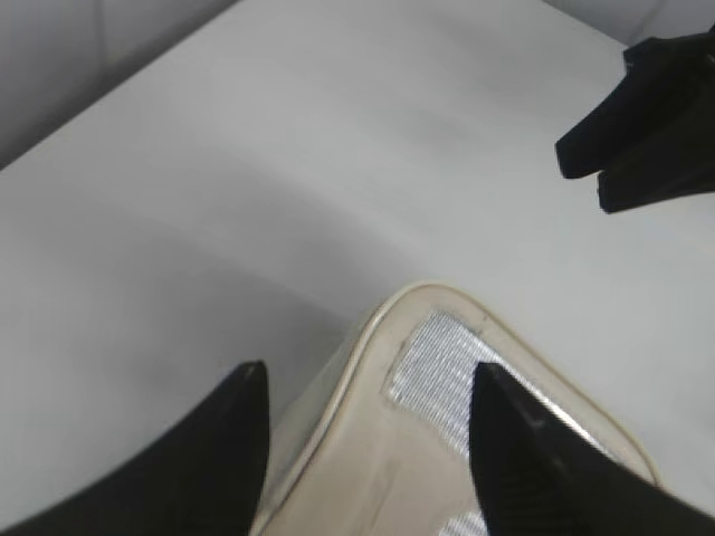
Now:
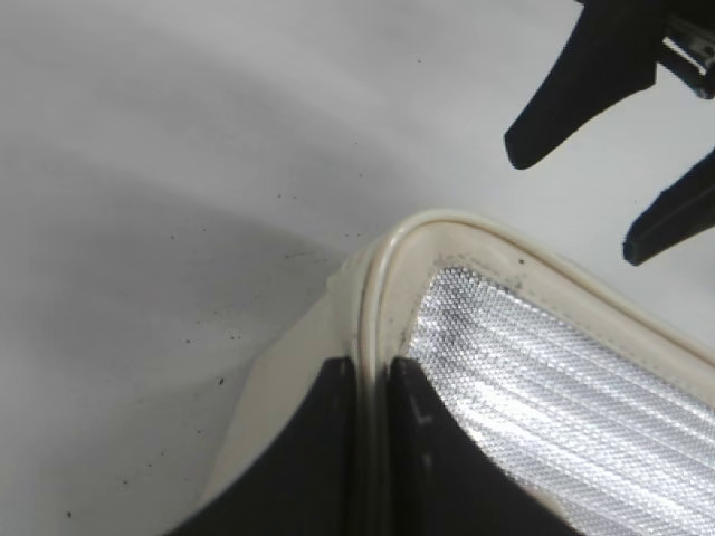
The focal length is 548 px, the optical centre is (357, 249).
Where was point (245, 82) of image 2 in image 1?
[334, 197]
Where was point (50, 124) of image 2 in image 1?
[211, 200]
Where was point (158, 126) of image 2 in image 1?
[273, 213]
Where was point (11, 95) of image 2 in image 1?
[193, 181]
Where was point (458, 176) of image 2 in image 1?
[472, 284]
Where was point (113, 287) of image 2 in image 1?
[223, 301]
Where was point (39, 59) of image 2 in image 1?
[214, 164]
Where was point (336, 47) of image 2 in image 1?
[401, 186]
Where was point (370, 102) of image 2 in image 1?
[417, 223]
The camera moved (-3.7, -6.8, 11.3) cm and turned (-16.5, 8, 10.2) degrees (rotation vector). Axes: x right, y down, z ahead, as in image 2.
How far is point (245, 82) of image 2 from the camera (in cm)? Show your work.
Match in image 1: (334, 197)
Lens distortion: small
Corrected for the turn = (334, 197) rotated by (16.5, -8, -10.2) degrees = (227, 39)
Shift in y = 39 − 82 = -43 px
Pixels from centre = 39 − 249 = -210 px
Depth = (focal length × move down − pixels from centre × move ahead) ÷ shift = (548 × (-6.8) − (-210) × 11.3) ÷ (-43) = (-3726.4 − (-2373)) ÷ (-43) = -1353.4 ÷ (-43) = 31.5 cm
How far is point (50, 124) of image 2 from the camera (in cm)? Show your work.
Match in image 1: (211, 200)
Lens distortion: small
Corrected for the turn = (211, 200) rotated by (16.5, -8, -10.2) degrees = (90, 64)
Shift in y = 64 − 124 = -60 px
Pixels from centre = 64 − 249 = -185 px
Depth = (focal length × move down − pixels from centre × move ahead) ÷ shift = (548 × (-6.8) − (-185) × 11.3) ÷ (-60) = (-3726.4 − (-2090.5)) ÷ (-60) = -1635.9 ÷ (-60) = 27.3 cm
